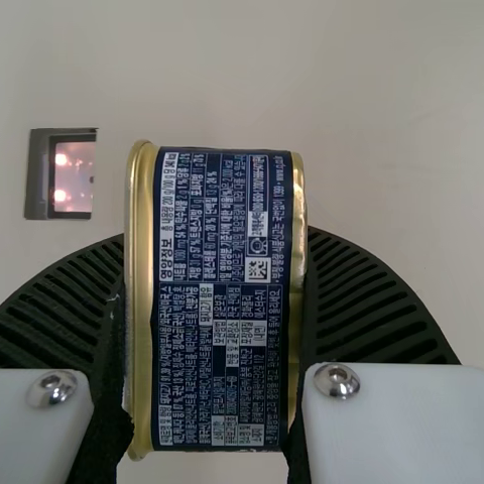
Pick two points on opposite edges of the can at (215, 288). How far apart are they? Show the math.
True size ~ 8.4 cm
Edges: (215, 148), (215, 451)
Size in the image = 451 - 148 = 303 px
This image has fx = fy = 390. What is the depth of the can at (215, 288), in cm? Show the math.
Distance = focal length * true size / size in the image = 390 * 8.4 / 303 = 10.8 cm
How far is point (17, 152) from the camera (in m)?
0.29
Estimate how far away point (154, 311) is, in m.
0.10
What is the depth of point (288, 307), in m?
0.11
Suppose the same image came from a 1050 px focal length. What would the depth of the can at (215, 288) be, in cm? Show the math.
Distance = focal length * true size / size in the image = 1050 * 8.4 / 303 = 29.1 cm
